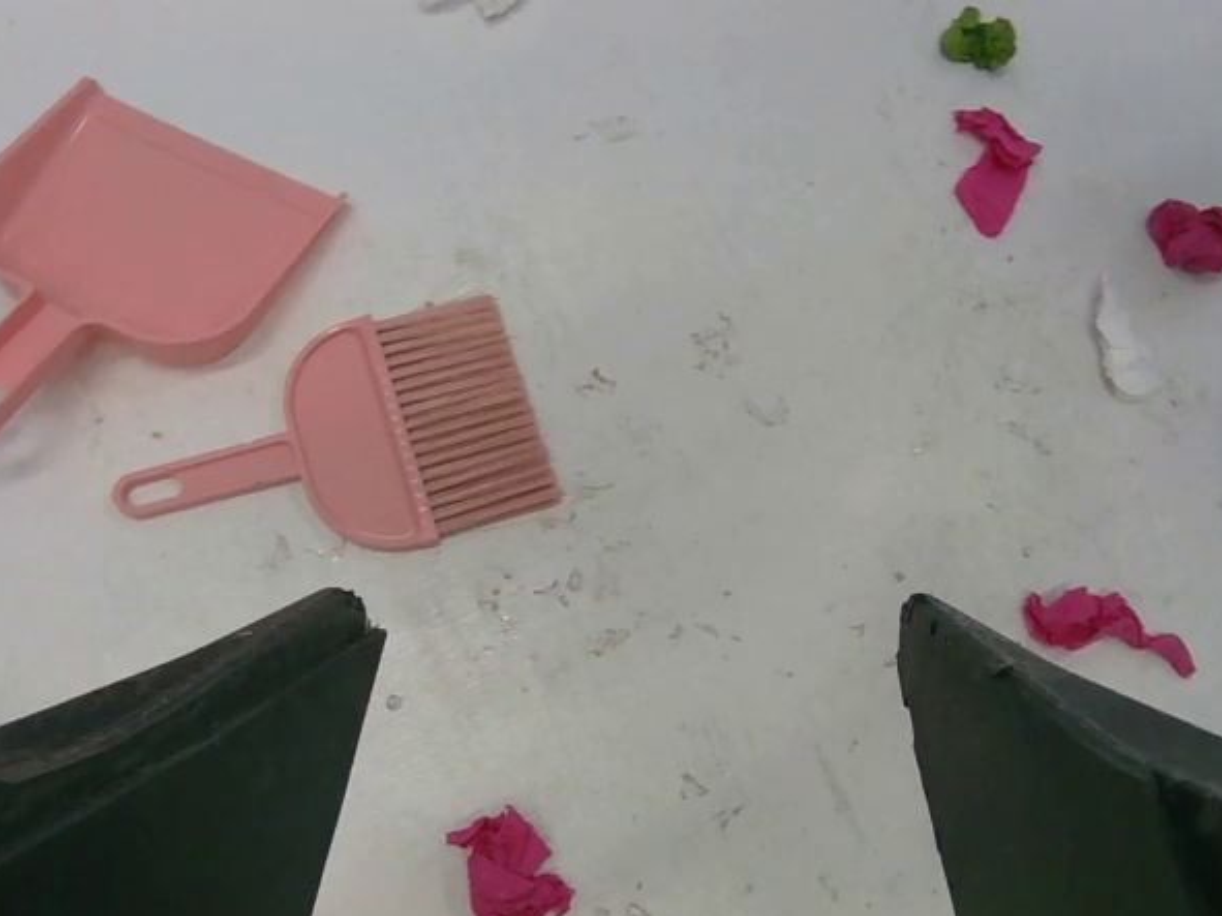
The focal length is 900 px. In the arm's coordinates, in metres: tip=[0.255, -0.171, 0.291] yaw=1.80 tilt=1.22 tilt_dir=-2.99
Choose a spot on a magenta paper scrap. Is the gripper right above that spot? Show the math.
Magenta paper scrap: at (509, 871)
Spot straight below the gripper: (525, 734)
Offset right in the picture ≈ -0.005 m
Offset up in the picture ≈ -0.057 m
Picture right, in the arm's axes = (cos(yaw), sin(yaw)) = (cos(1.80), sin(1.80)) = (-0.227, 0.974)
Picture up, in the arm's axes = (-sin(yaw), cos(yaw)) = (-0.974, -0.227)
Move = offset right × picture right + offset up × picture up = -0.005 × (-0.227, 0.974) + (-0.057) × (-0.974, -0.227) = (0.057, 0.008) m
New position = tip + move = (0.255, -0.171) + (0.057, 0.008) = (0.312, -0.163) m
Distance to move = √(0.057² + 0.008²) = 0.058 m
Lined up (within 0.02 m)? 0.058 ≥ 0.02, so no
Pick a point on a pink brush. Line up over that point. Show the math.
Pink brush: at (412, 424)
Spot straight below the gripper: (525, 734)
Offset right in the picture ≈ -0.064 m
Offset up in the picture ≈ 0.145 m
Picture right, in the arm's axes = (cos(yaw), sin(yaw)) = (cos(1.80), sin(1.80)) = (-0.227, 0.974)
Picture up, in the arm's axes = (-sin(yaw), cos(yaw)) = (-0.974, -0.227)
Move = offset right × picture right + offset up × picture up = -0.064 × (-0.227, 0.974) + 0.145 × (-0.974, -0.227) = (-0.127, -0.095) m
New position = tip + move = (0.255, -0.171) + (-0.127, -0.095) = (0.128, -0.266) m
Distance to move = √((-0.127)² + (-0.095)²) = 0.159 m
Lined up before moving (within 0.02 m)? 0.159 ≥ 0.02, so no
